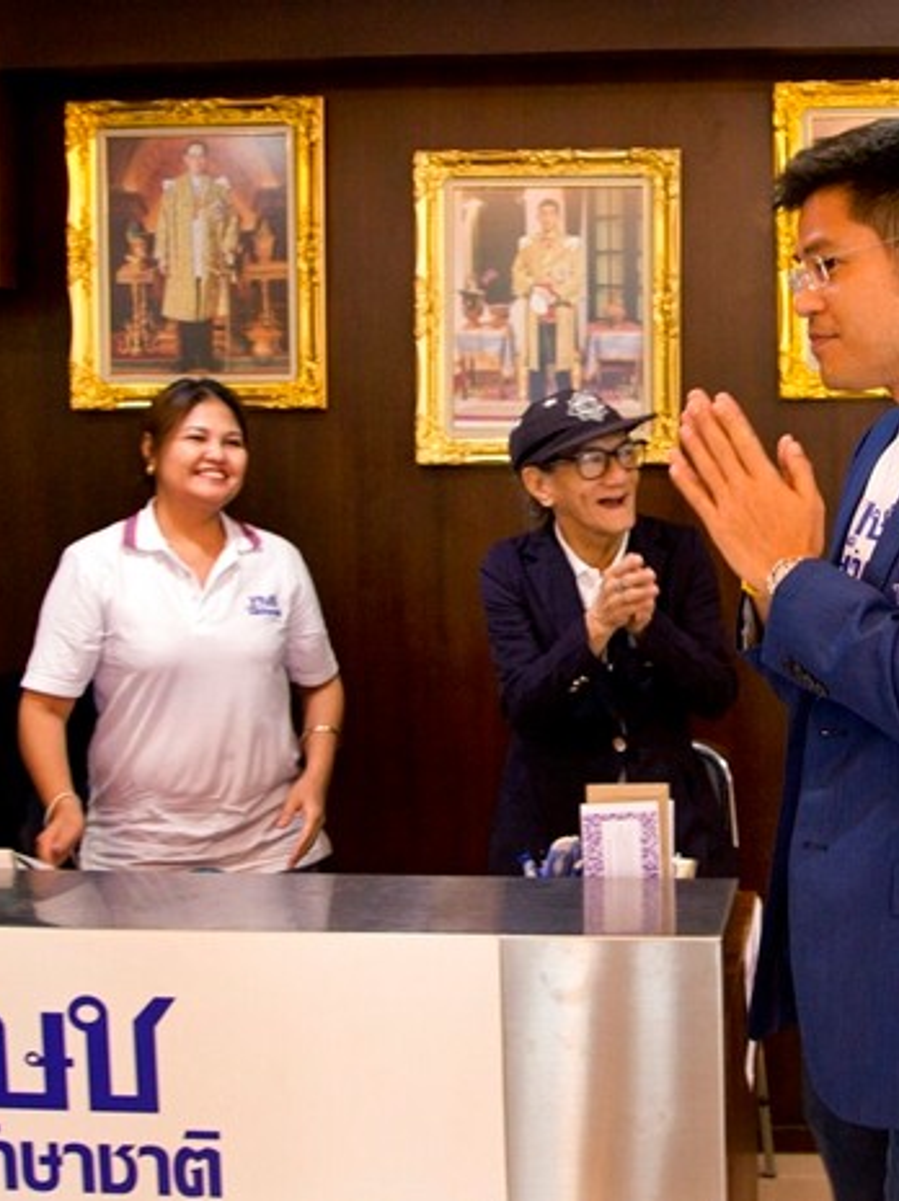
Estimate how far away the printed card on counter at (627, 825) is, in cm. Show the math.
Edges: (627, 783), (627, 878)
Physical span ~ 12.6 cm
Span in pixels = 878 - 783 = 95 px
Focal length ~ 1960 px
Depth = focal length * physical span / span in pixels = 1960 * 12.6 / 95 = 260.0 cm
